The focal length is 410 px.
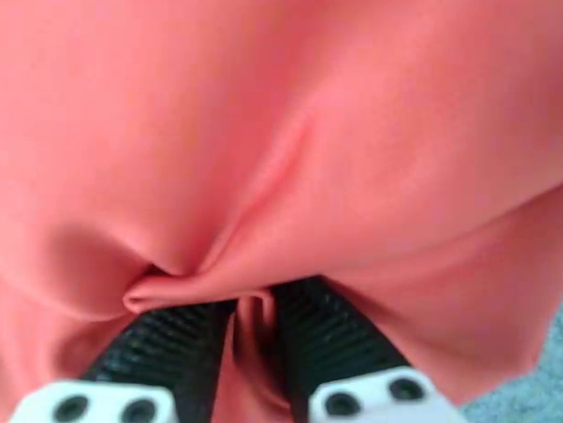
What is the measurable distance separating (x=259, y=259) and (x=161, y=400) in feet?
0.107

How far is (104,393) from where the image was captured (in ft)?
0.247

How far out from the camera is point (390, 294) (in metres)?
0.112

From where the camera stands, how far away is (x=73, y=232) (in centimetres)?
9.4

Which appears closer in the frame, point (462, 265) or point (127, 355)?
point (127, 355)

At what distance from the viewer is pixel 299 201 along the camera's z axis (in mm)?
86

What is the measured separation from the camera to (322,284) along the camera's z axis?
106 mm

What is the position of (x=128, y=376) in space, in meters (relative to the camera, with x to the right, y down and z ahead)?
(-0.030, 0.032, 0.082)

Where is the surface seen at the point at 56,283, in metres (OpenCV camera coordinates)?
(-0.054, 0.017, 0.100)

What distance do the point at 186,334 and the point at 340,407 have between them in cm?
3.7

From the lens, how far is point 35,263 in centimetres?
9.8

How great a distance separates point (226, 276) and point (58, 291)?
43mm

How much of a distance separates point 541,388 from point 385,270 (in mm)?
75

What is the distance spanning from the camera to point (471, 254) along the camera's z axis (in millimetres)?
108

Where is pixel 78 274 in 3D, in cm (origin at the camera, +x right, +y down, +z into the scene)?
(-4.8, 1.5, 9.9)

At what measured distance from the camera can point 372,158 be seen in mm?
83

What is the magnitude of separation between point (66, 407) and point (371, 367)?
2.26 inches

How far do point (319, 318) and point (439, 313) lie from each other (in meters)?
0.038

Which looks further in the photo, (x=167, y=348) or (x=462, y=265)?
(x=462, y=265)

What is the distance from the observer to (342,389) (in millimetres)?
77

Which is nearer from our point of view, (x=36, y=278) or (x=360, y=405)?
(x=360, y=405)
